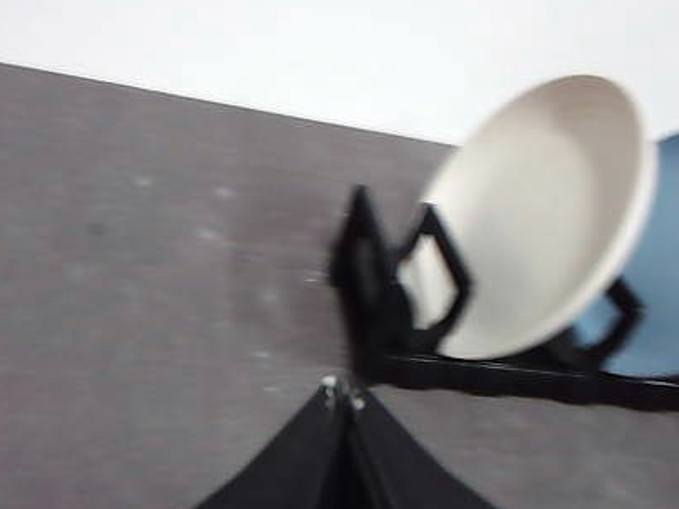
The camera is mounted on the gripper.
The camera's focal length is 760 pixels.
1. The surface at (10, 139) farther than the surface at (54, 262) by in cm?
11.9cm.
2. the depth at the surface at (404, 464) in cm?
9.8cm.
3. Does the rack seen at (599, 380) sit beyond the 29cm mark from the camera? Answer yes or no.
Yes.
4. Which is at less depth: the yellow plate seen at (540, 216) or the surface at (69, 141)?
The yellow plate seen at (540, 216).
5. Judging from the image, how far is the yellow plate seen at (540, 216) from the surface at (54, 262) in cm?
32.1cm.
